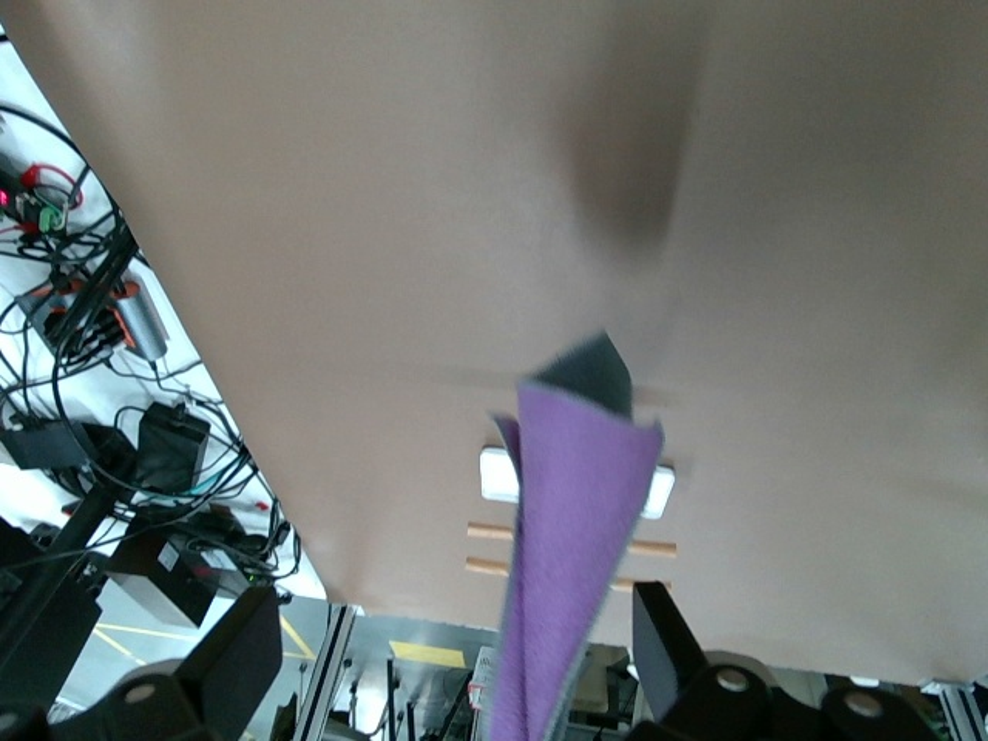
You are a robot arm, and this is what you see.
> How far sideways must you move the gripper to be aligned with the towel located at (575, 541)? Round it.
With respect to the gripper tips, the lateral displacement of the towel located at (575, 541) is 4cm to the right.
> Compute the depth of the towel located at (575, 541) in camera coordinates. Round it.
The depth of the towel located at (575, 541) is 26cm.
